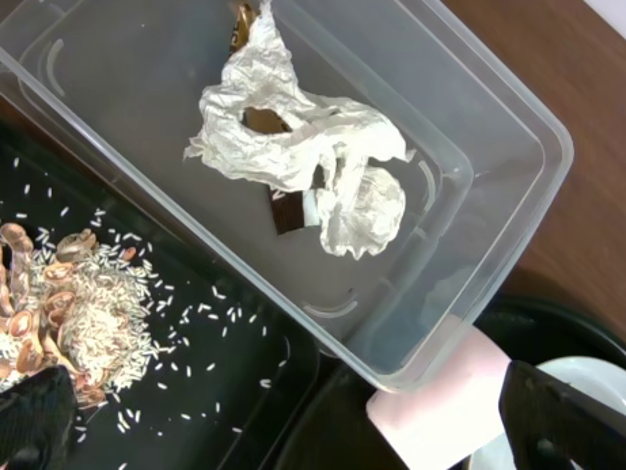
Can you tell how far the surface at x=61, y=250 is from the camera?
~10.7 in

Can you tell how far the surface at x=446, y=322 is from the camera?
~9.2 in

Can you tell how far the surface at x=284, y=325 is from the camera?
~12.1 in

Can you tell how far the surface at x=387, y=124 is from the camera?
~10.9 in

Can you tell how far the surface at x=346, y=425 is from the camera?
~12.2 in

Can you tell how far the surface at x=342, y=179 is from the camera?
~11.4 in

